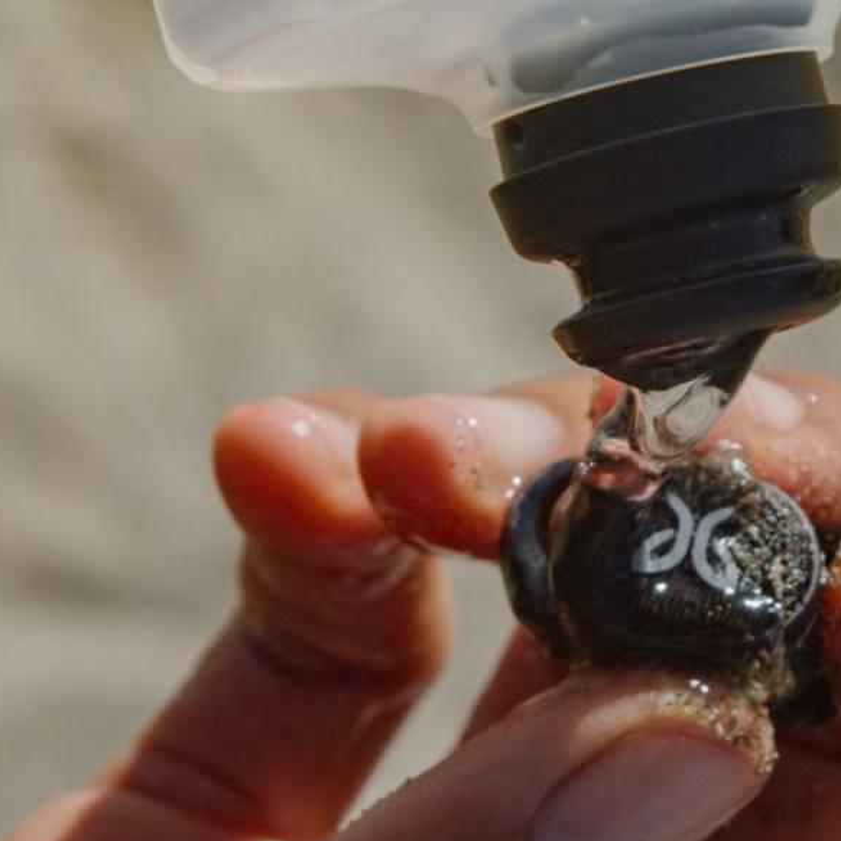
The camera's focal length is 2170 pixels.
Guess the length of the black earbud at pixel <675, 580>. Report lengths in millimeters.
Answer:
26 mm
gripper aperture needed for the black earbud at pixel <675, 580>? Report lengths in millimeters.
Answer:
17 mm
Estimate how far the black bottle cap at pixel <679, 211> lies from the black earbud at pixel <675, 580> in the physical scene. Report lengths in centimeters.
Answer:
4.1 cm
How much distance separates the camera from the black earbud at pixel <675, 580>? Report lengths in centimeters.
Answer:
17.1 cm
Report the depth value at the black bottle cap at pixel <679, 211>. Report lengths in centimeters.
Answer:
13.9 cm
